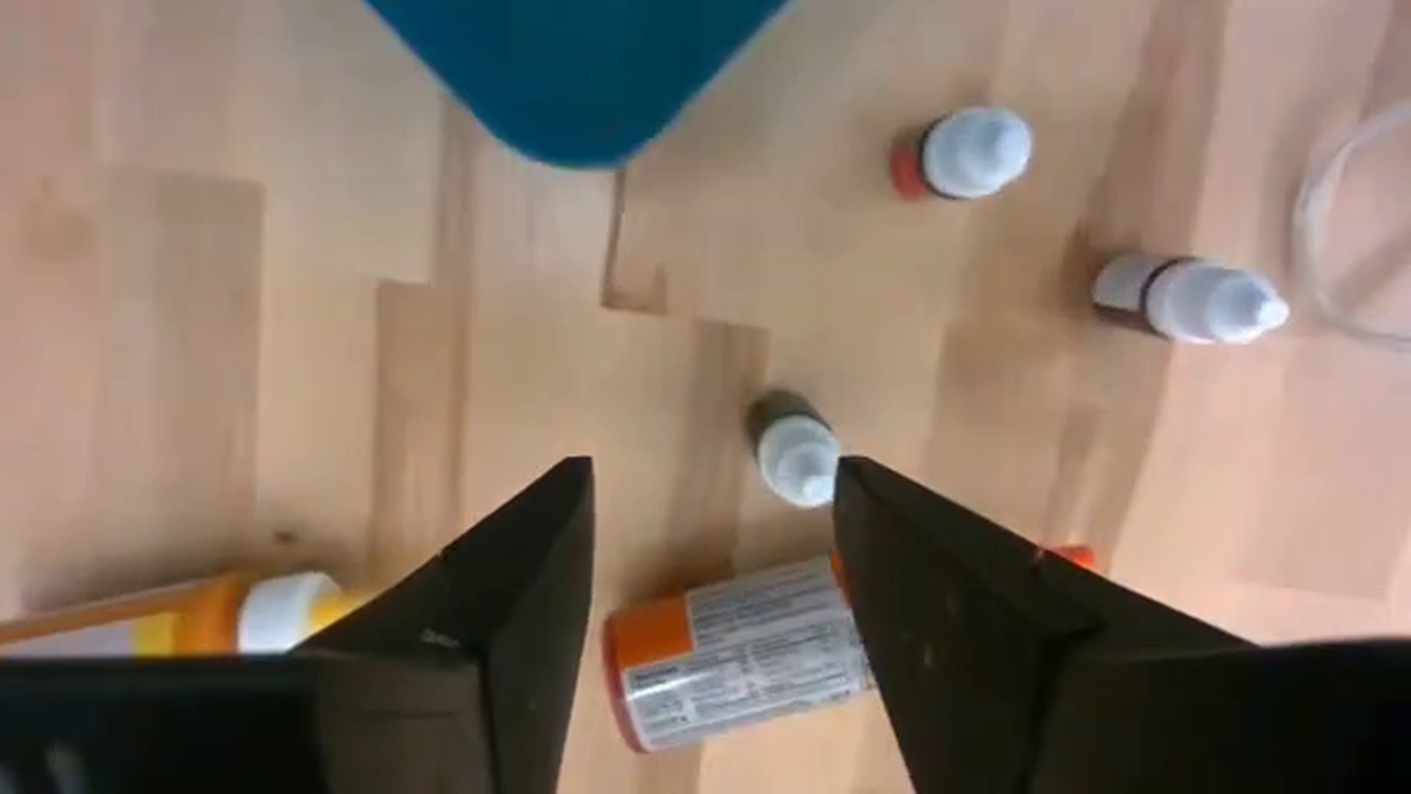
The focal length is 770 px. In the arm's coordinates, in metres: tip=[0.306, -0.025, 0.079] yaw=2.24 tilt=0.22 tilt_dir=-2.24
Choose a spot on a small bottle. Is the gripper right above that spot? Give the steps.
Small bottle: at (1194, 300)
Where the gripper would land: (717, 392)
Error right in the picture ~ 0.097 m
Error up in the picture ~ 0.026 m
Picture right, in the arm's axes = (cos(yaw), sin(yaw)) = (cos(2.24), sin(2.24)) = (-0.620, 0.784)
Picture up, in the arm's axes = (-sin(yaw), cos(yaw)) = (-0.784, -0.620)
Move = error right * picture right + error up * picture up = 0.097 * (-0.620, 0.784) + 0.026 * (-0.784, -0.620) = (-0.081, 0.060) m
Goal = tip + move = (0.306, -0.025) + (-0.081, 0.060) = (0.225, 0.035) m
Length of the move = sqrt((-0.081)**2 + 0.060**2) = 0.101 m
Lined up (within 0.02 m)? 0.101 >= 0.02, so no
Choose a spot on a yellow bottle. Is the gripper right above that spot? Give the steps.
Yellow bottle: at (232, 614)
Where the gripper would land: (717, 392)
Error right in the picture ~ -0.117 m
Error up in the picture ~ -0.053 m
Picture right, in the arm's axes = (cos(yaw), sin(yaw)) = (cos(2.24), sin(2.24)) = (-0.620, 0.784)
Picture up, in the arm's axes = (-sin(yaw), cos(yaw)) = (-0.784, -0.620)
Move = error right * picture right + error up * picture up = -0.117 * (-0.620, 0.784) + (-0.053) * (-0.784, -0.620) = (0.114, -0.059) m
Goal = tip + move = (0.306, -0.025) + (0.114, -0.059) = (0.420, -0.084) m
Length of the move = sqrt(0.114**2 + (-0.059)**2) = 0.128 m
Lined up (within 0.02 m)? 0.128 >= 0.02, so no
